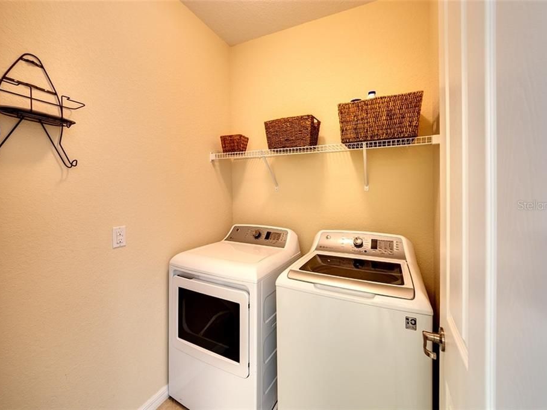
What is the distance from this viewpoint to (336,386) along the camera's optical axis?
115cm

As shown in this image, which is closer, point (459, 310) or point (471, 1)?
point (471, 1)

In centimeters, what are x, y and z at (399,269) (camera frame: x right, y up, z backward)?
(72, -37, -136)

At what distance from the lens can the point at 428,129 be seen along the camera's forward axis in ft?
5.27

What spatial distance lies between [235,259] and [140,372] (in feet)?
3.02

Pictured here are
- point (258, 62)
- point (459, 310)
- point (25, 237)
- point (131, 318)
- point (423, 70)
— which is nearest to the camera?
point (459, 310)

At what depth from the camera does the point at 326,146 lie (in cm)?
169

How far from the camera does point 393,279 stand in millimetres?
1205

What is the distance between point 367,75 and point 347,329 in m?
1.72

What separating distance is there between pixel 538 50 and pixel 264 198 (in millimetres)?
1878

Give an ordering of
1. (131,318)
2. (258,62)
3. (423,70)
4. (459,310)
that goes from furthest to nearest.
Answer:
(258,62) > (423,70) > (131,318) > (459,310)

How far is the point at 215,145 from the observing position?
2.03 metres

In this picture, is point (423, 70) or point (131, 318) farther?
point (423, 70)

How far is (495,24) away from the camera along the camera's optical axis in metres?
0.40

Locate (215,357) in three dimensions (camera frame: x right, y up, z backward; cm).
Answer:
(-36, -93, -138)

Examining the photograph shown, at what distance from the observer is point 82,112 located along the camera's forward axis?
1.11 metres

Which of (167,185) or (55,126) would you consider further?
(167,185)

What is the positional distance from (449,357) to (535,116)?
703 millimetres

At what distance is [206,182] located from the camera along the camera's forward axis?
192cm

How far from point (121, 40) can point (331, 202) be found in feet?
5.76

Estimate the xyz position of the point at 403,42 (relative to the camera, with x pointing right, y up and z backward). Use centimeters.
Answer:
(90, 114, -165)

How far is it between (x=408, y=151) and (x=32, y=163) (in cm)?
212

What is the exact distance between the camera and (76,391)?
110cm
